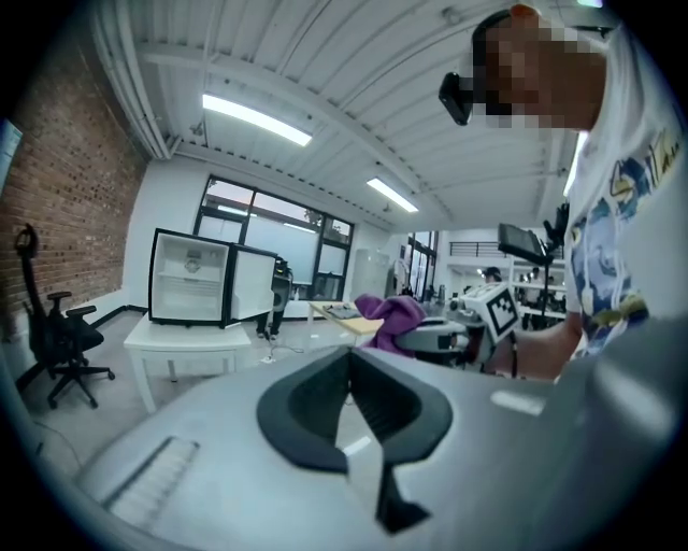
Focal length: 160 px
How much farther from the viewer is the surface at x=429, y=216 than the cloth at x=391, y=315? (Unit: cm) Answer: 298
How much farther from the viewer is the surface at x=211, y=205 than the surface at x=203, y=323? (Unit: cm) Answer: 148
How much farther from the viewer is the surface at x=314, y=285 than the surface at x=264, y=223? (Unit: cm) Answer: 71
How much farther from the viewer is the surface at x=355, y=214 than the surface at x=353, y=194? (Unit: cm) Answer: 55
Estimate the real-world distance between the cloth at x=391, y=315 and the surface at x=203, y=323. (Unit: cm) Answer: 88
